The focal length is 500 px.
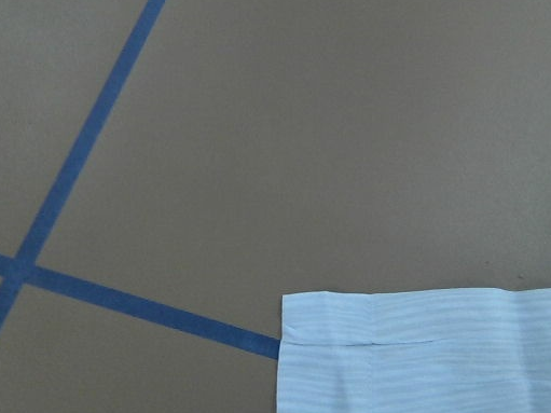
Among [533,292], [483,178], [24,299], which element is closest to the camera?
[24,299]

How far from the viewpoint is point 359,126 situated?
306mm

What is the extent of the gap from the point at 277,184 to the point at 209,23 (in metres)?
0.116

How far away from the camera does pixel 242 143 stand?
29.0 cm

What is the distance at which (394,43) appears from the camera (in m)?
0.334

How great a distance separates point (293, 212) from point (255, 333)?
0.228 feet

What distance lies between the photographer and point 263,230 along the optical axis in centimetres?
27.3

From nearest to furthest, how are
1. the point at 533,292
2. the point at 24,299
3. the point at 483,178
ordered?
1. the point at 24,299
2. the point at 533,292
3. the point at 483,178

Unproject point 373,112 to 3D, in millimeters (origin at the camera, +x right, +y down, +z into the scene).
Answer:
(61, -58, 311)

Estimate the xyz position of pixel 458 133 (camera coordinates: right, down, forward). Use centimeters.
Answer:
(11.5, -4.6, 31.5)

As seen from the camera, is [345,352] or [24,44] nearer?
[345,352]

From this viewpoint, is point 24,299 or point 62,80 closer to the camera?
point 24,299

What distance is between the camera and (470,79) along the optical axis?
13.09 inches

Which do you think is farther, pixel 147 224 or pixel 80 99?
pixel 80 99

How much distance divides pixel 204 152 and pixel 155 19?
0.095m

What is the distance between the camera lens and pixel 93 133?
0.918ft

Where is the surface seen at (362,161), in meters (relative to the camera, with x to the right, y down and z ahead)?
(0.052, -0.027, 0.298)

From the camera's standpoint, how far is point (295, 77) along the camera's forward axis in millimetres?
313

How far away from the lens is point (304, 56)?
0.319 metres

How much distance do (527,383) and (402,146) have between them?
0.489 feet

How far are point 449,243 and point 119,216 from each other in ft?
0.602

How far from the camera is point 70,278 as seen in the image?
9.82 inches

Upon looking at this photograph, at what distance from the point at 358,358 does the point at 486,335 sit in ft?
0.239
